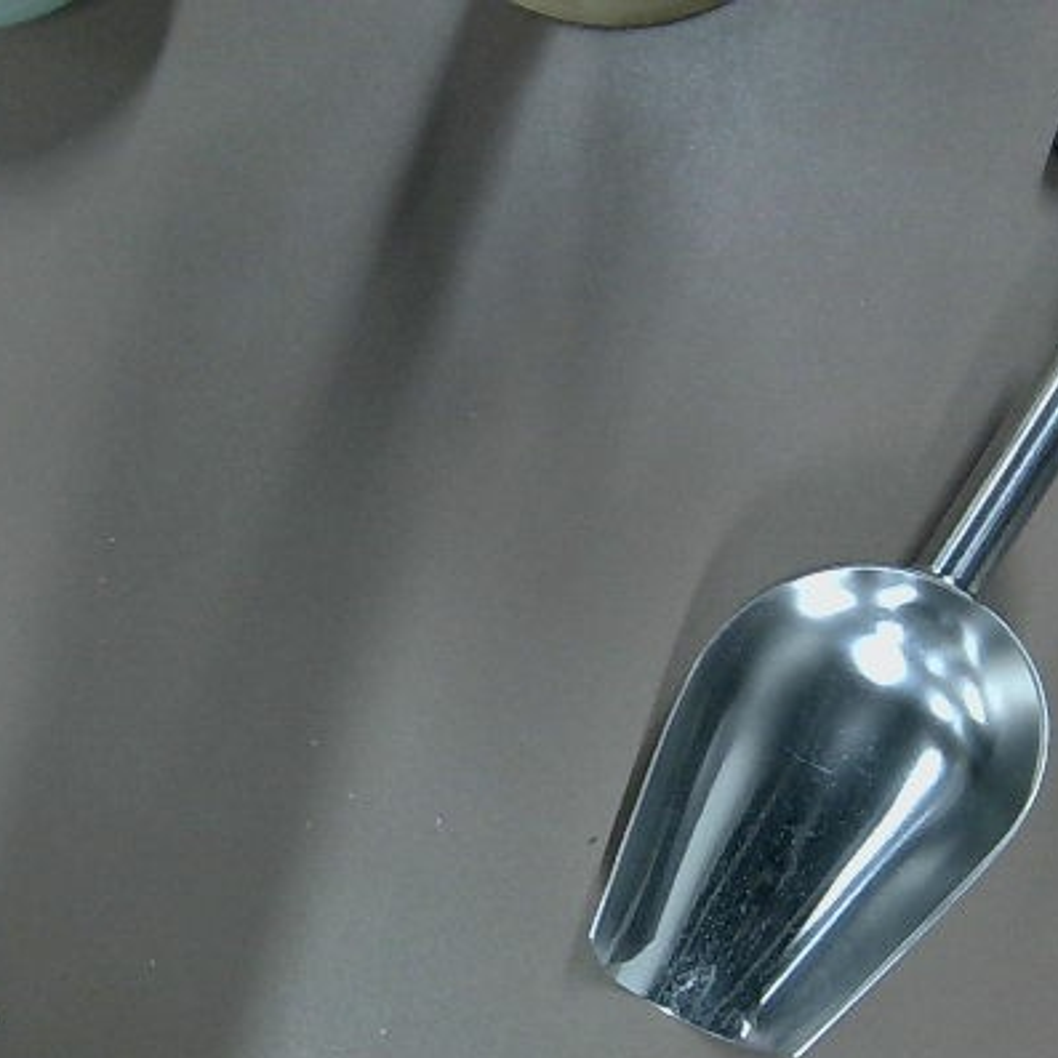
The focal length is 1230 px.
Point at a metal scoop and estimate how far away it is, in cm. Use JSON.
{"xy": [848, 758], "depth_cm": 34.3}
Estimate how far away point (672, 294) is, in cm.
36.2
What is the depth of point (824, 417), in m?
0.365
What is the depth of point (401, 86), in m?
0.358
